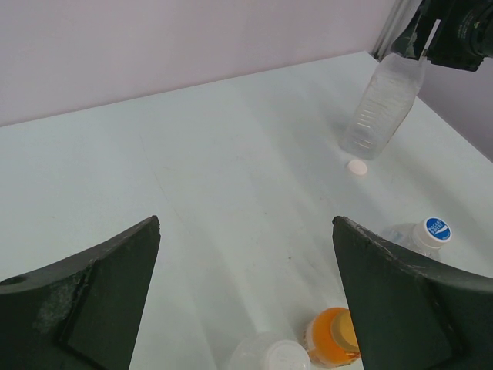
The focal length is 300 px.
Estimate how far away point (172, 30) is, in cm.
58.5
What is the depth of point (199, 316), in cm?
42.0
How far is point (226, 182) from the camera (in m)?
0.55
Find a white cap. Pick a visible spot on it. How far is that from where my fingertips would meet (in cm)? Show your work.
Where the fingertips would meet: pixel (245, 223), depth ≈ 14.9 cm
White cap: pixel (286, 354), depth ≈ 20.5 cm
Forward = object depth − fingertip depth = 20.5 − 14.9 = 5.6 cm
Right of the fingertips ≈ 2.8 cm
Down from the fingertips ≈ 9.7 cm
Total distance = √(forward² + right² + down²) = √(5.6² + 2.8² + 9.7²) = 11.5 cm
